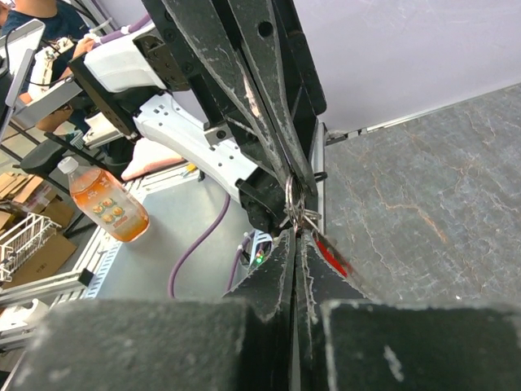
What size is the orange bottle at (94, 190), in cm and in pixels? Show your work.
Actual size ≈ 20.2 cm
Opposite edges: (63, 159), (139, 235)
Size in the image = sqrt((139 - 63)^2 + (235 - 159)^2) = 107 px
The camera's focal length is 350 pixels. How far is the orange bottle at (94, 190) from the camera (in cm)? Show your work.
Depth = focal length * actual size / size in the image = 350 * 20.2 / 107 = 66.1 cm
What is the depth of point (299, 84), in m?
0.20
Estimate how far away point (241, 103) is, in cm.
16.1
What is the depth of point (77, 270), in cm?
71.9
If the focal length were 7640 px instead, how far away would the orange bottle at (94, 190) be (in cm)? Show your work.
Depth = focal length * actual size / size in the image = 7640 * 20.2 / 107 = 1442.3 cm
